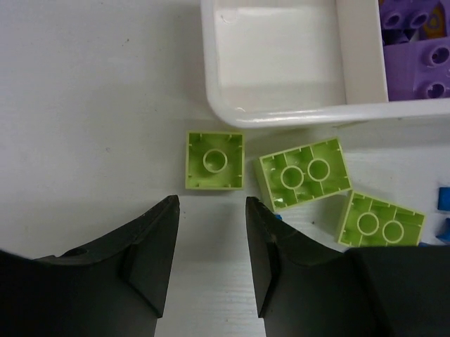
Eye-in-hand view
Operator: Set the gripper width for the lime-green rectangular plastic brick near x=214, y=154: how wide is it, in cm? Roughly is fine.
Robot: ~3 centimetres.
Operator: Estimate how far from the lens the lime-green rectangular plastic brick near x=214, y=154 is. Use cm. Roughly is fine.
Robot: ~15 centimetres.
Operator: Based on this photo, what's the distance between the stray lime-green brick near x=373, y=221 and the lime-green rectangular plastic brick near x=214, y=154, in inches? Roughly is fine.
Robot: ~4 inches.
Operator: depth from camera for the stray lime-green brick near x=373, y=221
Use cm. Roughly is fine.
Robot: ~16 centimetres.
